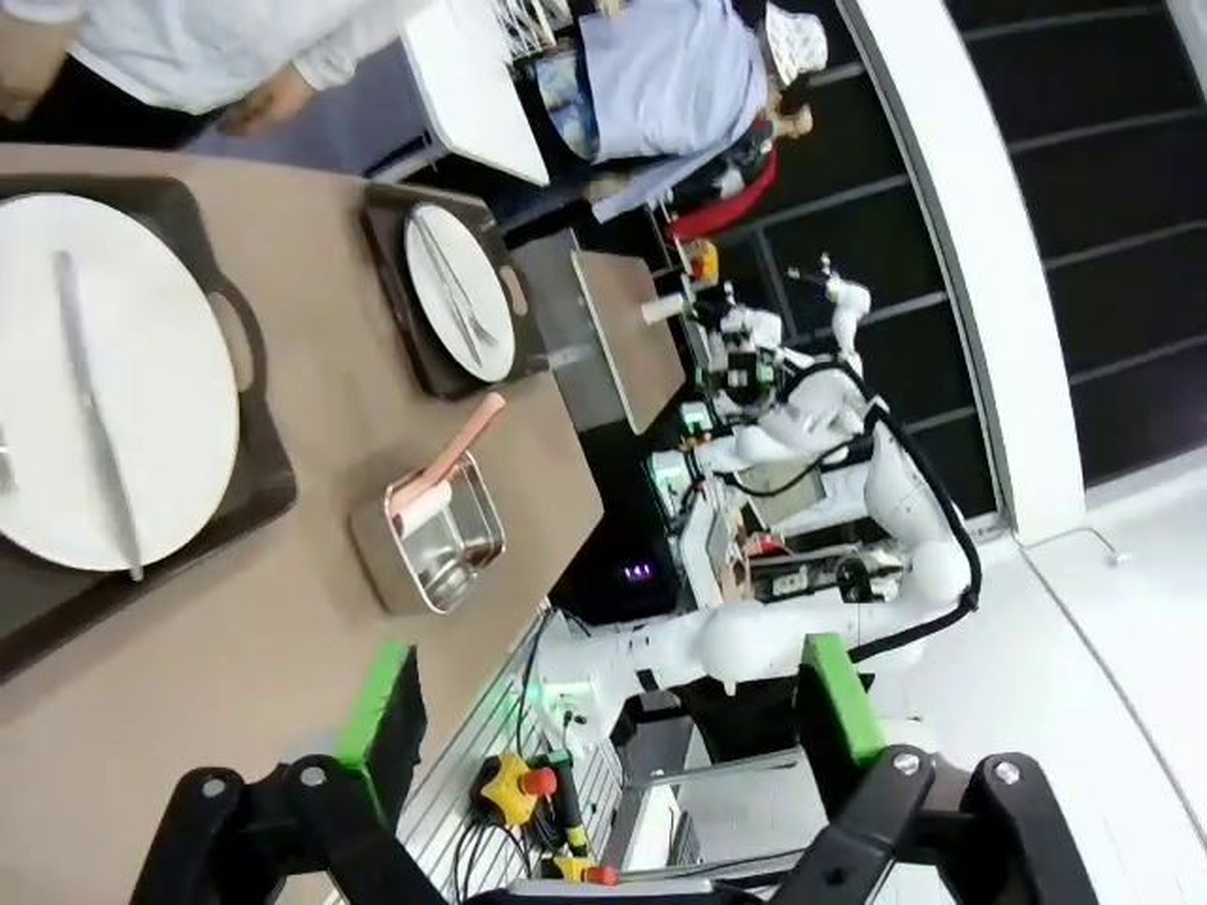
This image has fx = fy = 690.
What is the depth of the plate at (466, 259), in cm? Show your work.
Actual size ~ 26.1 cm
Opposite edges: (417, 206), (503, 378)
Apparent size = sqrt((503 - 417)**2 + (378 - 206)**2) = 192 px
Distance = focal length * actual size / apparent size = 690 * 26.1 / 192 = 93.8 cm
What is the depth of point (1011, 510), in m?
3.909
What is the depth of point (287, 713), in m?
0.450
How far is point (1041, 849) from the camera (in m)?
0.075
